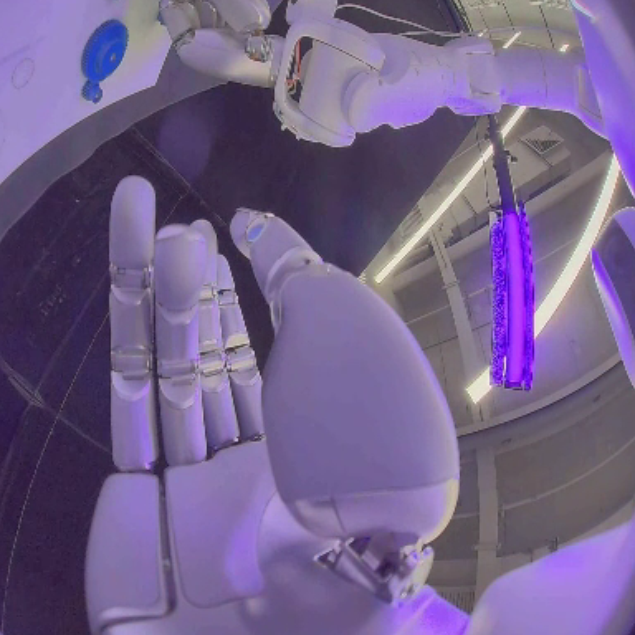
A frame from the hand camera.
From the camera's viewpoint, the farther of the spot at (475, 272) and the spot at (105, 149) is the spot at (475, 272).
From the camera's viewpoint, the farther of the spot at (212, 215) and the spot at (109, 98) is the spot at (212, 215).
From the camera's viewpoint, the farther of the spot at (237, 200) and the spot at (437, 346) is the spot at (437, 346).
